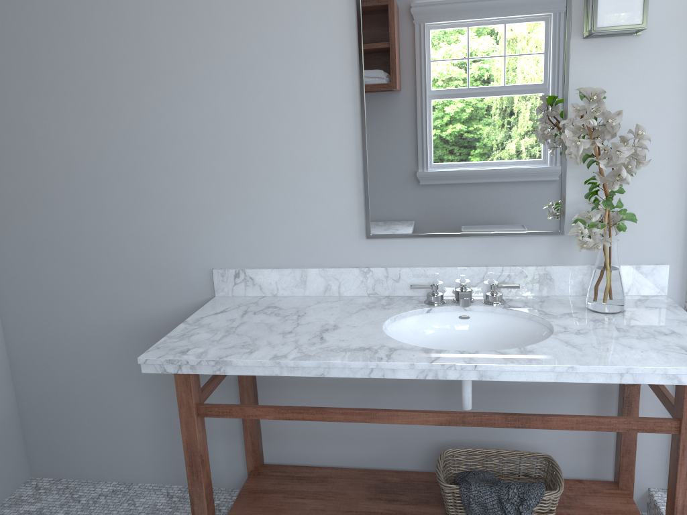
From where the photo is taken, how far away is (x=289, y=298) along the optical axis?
7.47 feet

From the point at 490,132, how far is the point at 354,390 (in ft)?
3.66

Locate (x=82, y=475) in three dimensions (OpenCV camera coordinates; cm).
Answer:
(-118, 98, 269)

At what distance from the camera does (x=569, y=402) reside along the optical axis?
223cm

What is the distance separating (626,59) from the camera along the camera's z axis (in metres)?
1.93

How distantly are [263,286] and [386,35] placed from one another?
1020 mm

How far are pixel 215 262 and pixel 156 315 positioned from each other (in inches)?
13.9

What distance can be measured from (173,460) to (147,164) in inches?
50.2

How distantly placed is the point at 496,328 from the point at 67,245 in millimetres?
1726

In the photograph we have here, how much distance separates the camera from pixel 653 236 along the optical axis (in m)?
2.04

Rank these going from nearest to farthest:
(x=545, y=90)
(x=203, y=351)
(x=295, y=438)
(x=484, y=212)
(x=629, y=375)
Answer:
(x=629, y=375) → (x=203, y=351) → (x=545, y=90) → (x=484, y=212) → (x=295, y=438)

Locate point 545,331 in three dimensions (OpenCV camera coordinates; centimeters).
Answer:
(64, 23, 188)

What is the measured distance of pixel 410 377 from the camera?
163 cm

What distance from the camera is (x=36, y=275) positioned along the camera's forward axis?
8.17 ft

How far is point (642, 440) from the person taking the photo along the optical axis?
7.28 feet

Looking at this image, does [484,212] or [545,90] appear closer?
[545,90]

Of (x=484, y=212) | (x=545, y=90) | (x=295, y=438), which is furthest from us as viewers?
(x=295, y=438)

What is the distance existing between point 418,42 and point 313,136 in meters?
0.49

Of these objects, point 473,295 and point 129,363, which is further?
point 129,363

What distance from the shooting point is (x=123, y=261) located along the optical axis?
2.41 metres

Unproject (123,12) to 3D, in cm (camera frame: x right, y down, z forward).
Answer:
(-80, -89, 217)

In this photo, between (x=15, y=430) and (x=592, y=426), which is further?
(x=15, y=430)

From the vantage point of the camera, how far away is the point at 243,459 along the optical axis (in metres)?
2.53
